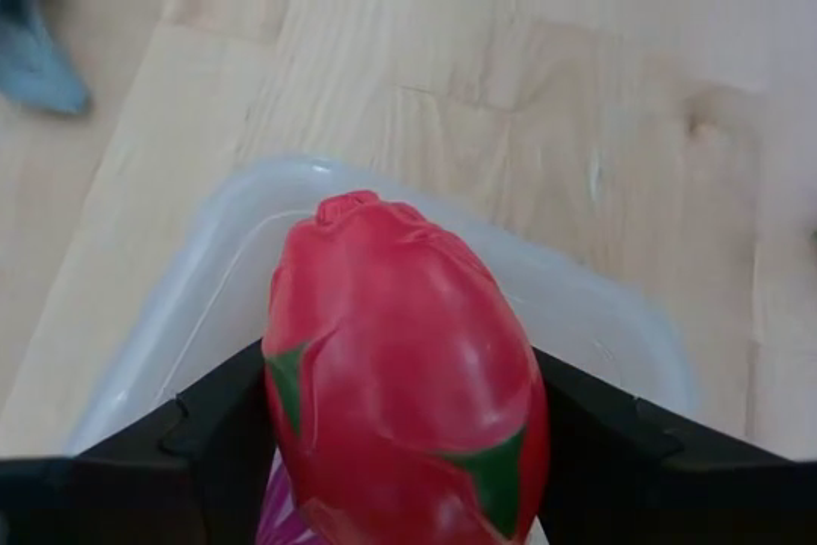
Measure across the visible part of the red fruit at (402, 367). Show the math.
Real span ~ 4.4 cm
Edges: (265, 367), (537, 367)
Span in the image = 537 - 265 = 272 px
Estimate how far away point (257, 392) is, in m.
0.081
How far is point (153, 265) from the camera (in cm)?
16.2
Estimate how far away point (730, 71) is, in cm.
18.7
